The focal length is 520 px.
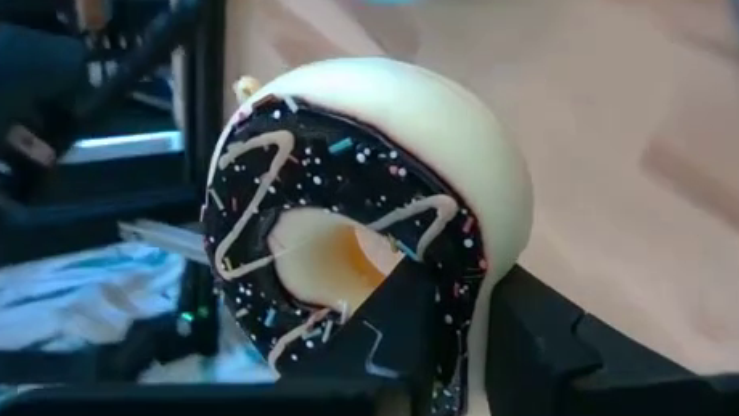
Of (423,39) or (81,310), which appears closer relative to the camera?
(423,39)

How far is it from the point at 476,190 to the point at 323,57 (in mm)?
285

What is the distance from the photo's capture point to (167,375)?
748 millimetres

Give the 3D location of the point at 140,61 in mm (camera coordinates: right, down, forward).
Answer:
(-206, -133, 486)

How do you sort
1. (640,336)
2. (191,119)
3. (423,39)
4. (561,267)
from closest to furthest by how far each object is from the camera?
(640,336) → (561,267) → (423,39) → (191,119)

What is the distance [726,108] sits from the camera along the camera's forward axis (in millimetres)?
146

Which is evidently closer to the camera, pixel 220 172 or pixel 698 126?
pixel 220 172

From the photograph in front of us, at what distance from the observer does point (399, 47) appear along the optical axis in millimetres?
276

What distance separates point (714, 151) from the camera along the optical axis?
5.98 inches

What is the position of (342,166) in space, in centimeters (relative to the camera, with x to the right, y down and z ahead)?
(-0.4, -0.7, 9.1)

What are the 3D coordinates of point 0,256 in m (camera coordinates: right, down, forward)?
(-0.341, 0.044, 0.514)

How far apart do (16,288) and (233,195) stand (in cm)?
321.9

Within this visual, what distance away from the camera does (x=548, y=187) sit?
210mm

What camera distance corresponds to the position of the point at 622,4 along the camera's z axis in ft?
0.548

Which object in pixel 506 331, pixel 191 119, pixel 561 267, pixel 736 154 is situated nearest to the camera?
pixel 506 331

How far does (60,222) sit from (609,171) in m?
0.515

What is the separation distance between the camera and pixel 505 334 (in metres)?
0.079

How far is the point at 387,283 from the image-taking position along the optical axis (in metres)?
0.088

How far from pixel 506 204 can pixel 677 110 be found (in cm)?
10.8

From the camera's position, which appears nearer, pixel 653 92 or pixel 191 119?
pixel 653 92

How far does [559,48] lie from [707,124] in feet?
0.202

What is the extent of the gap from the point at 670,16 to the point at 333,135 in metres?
0.129

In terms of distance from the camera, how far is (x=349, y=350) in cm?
6.6
